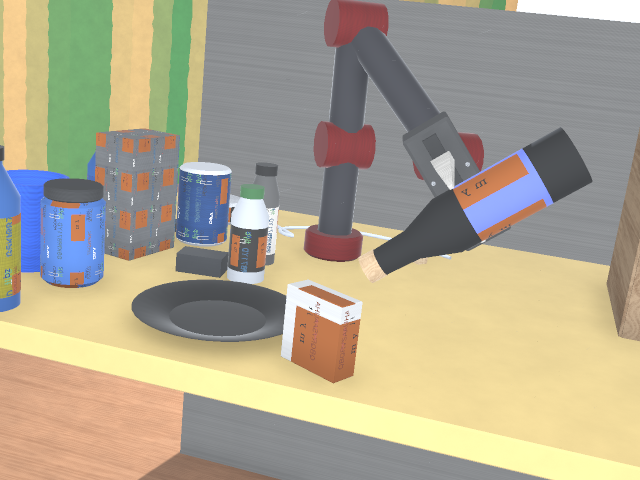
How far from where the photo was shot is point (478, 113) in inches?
53.44

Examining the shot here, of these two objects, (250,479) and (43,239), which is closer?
(43,239)

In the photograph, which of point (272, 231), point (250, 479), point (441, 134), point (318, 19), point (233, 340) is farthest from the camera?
point (250, 479)

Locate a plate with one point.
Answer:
[212, 310]

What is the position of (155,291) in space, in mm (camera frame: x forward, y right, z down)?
(861, -185, 58)

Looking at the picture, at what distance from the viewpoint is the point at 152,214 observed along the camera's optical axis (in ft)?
3.348

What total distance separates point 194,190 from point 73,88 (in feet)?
10.562

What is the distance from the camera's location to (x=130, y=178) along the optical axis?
97.1 centimetres

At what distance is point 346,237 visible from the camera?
109.1 cm

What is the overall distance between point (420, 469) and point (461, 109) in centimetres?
72.1

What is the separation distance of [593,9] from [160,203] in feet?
13.569

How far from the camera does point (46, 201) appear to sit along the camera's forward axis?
0.861m

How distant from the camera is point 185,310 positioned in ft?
2.762

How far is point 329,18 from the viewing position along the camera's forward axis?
104.8 centimetres

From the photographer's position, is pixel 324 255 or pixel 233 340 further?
pixel 324 255

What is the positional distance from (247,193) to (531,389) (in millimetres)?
406

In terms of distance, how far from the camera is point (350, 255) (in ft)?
3.590

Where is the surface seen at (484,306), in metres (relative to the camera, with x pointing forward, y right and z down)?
(0.971, 0.208, 0.084)
